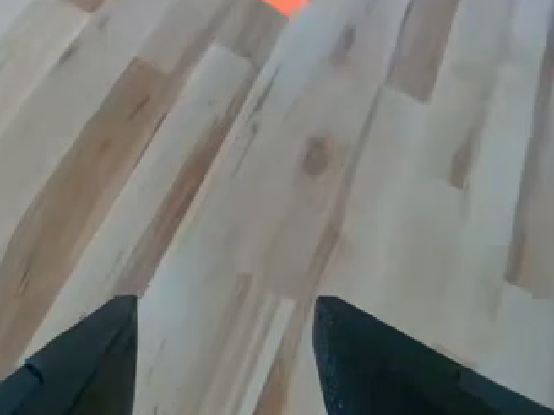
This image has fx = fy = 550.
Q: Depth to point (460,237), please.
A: 16.6 in
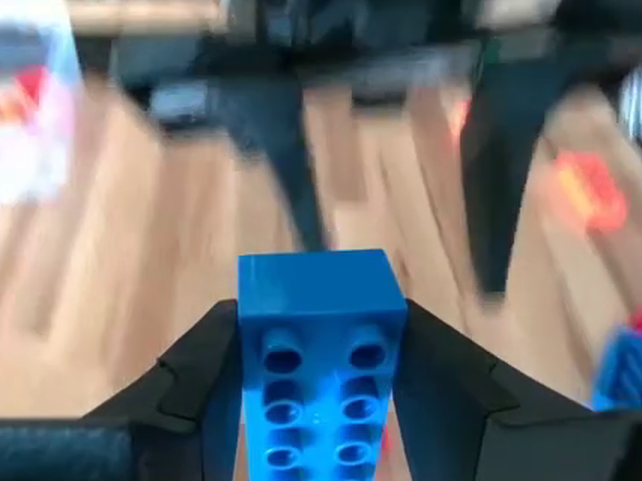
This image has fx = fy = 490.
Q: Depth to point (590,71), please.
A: 6.8 in
